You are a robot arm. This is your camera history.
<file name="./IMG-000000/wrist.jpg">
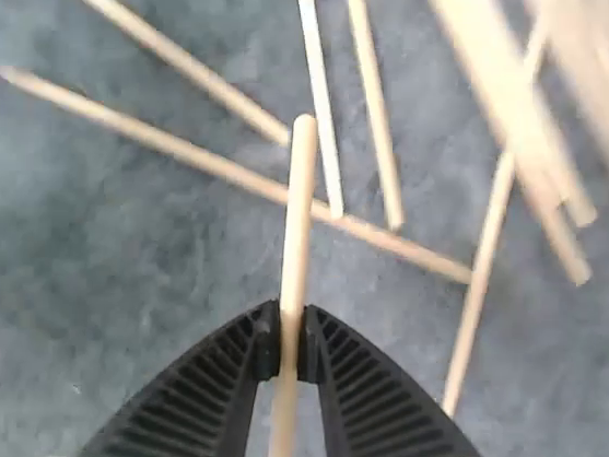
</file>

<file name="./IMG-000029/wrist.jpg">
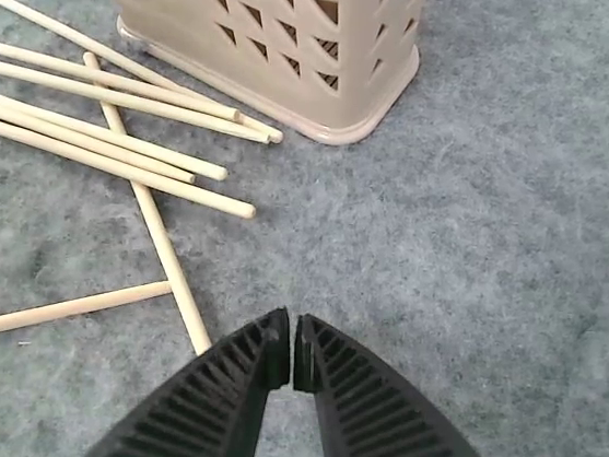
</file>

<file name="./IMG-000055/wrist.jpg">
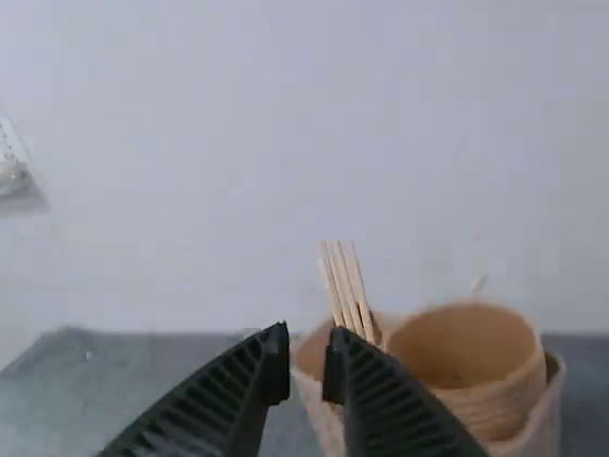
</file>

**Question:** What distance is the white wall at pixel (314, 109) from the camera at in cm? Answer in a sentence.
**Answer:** The camera is 47.7 centimetres from the white wall at pixel (314, 109).

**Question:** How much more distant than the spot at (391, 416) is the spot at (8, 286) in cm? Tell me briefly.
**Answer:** By about 67.5 centimetres.

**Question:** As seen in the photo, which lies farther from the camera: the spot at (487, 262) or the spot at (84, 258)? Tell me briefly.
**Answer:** Looks like the spot at (84, 258).

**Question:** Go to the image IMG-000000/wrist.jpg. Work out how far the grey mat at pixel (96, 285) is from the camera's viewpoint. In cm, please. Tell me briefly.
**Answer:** 19.5 centimetres from the camera.

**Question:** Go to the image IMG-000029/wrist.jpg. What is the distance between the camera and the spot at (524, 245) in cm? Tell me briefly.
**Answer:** Somewhere near 18.3 centimetres.

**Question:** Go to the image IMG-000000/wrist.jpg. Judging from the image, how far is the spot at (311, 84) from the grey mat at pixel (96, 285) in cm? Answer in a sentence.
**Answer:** My estimate is 11.2 centimetres.

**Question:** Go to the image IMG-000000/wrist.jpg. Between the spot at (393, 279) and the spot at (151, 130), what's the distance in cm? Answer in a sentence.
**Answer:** I'd say 10.7 centimetres.

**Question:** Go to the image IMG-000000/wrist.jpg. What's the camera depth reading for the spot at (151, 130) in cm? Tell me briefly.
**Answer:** About 18.4 centimetres from the camera.

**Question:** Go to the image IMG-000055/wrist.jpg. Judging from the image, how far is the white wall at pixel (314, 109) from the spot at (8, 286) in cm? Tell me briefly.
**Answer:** Approximately 57.7 centimetres.

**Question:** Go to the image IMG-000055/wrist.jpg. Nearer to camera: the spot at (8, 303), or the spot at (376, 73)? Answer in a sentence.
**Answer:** That's the spot at (376, 73).

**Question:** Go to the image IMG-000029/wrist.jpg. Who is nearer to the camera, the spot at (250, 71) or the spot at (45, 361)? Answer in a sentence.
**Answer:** The spot at (45, 361) is closest.

